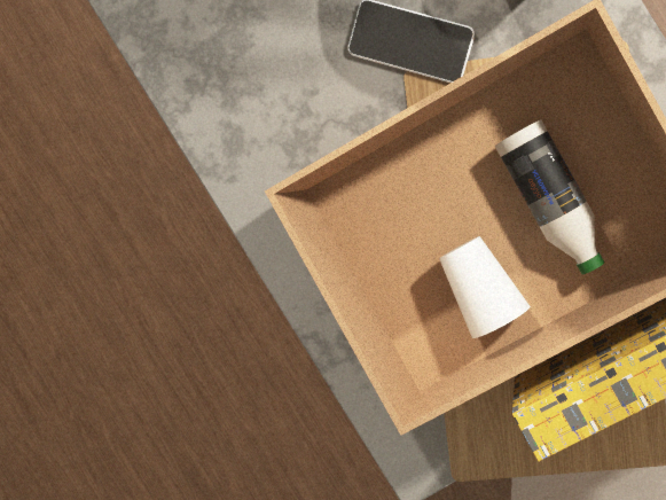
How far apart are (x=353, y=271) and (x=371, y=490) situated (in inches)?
40.63

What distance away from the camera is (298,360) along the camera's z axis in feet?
7.125

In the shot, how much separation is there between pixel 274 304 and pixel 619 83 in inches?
45.50

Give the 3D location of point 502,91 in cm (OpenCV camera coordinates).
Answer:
(20.2, -18.9, 120.4)

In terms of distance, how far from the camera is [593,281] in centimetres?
120.2

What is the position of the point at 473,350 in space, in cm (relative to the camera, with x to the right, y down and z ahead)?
(17.2, 12.2, 123.7)

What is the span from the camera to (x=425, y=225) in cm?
123.5

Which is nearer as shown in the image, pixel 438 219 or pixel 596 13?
pixel 596 13

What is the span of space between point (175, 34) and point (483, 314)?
1.686 ft

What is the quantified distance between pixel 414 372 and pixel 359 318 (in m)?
0.137

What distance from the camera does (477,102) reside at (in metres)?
1.210

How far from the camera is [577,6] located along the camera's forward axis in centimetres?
118.2

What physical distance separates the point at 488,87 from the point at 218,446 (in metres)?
1.266

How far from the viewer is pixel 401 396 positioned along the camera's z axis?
1.154 meters

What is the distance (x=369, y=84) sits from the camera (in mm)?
1236

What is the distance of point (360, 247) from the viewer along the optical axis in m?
1.252

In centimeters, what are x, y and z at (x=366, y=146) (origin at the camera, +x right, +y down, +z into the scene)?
(3.7, -11.5, 113.1)

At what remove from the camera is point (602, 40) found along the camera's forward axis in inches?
43.36

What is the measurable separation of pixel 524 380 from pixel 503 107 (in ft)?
1.063
